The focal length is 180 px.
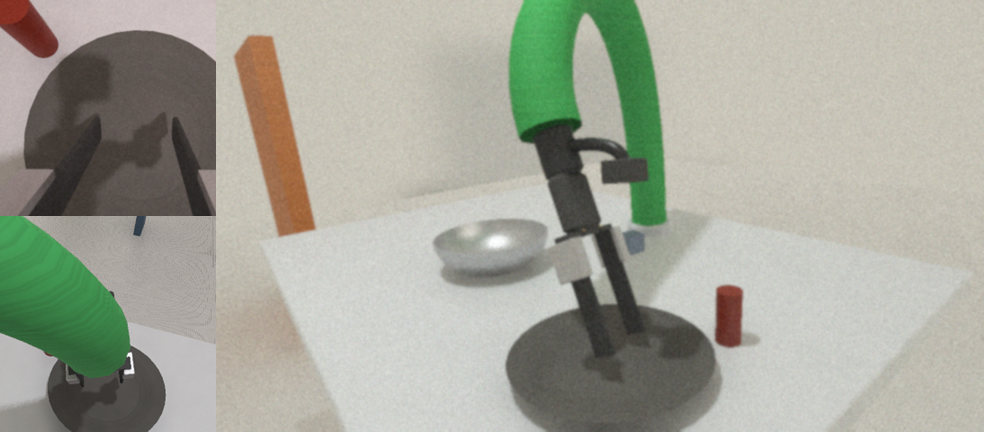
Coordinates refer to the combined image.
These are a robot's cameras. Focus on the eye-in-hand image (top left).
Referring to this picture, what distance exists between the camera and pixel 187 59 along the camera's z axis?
17.7 cm

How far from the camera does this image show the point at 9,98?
8.00 inches

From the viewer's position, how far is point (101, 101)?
0.19 m

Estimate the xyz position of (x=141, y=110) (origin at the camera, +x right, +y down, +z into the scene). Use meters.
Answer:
(0.037, 0.003, 0.188)

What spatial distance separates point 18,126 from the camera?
0.655 feet

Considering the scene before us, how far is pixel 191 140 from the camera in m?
0.18

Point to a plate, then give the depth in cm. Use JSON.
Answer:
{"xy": [136, 141], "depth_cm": 18.5}

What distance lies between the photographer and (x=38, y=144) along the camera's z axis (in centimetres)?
17.8

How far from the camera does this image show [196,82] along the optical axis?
179 mm

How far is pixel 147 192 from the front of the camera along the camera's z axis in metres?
0.18

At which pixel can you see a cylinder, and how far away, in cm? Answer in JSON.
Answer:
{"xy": [20, 19], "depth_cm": 14.2}
